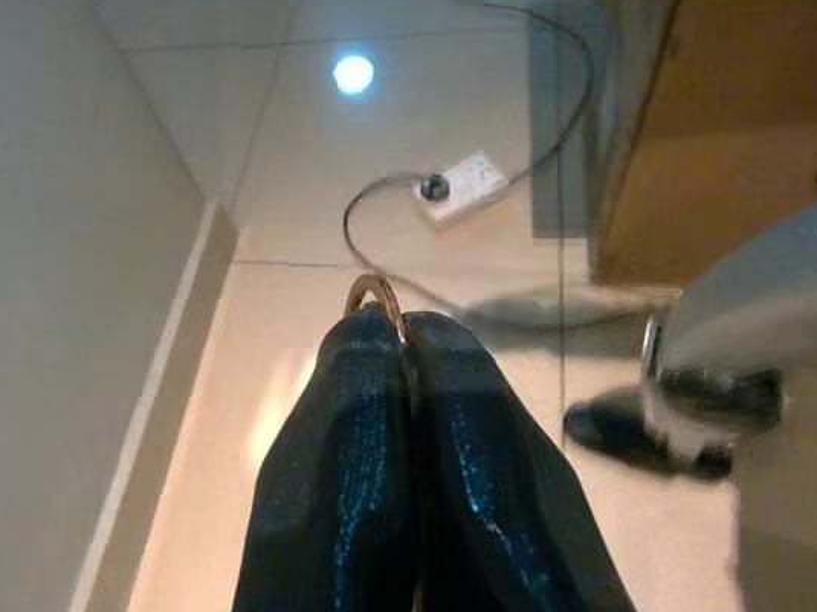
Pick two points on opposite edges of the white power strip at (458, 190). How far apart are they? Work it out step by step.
Actual span: about 13.0 cm
Edge pixels: (424, 209), (497, 169)
Apparent span = sqrt((497 - 424)^2 + (209 - 169)^2) = 83 px
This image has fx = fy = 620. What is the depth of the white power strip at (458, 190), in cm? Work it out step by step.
Distance from the camera = focal length * actual span / apparent span = 620 * 13.0 / 83 = 97.1 cm
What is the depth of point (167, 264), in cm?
85.8
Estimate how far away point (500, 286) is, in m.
0.897
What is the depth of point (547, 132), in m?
1.003
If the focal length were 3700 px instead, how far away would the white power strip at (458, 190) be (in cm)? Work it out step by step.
Distance from the camera = focal length * actual span / apparent span = 3700 * 13.0 / 83 = 579.5 cm
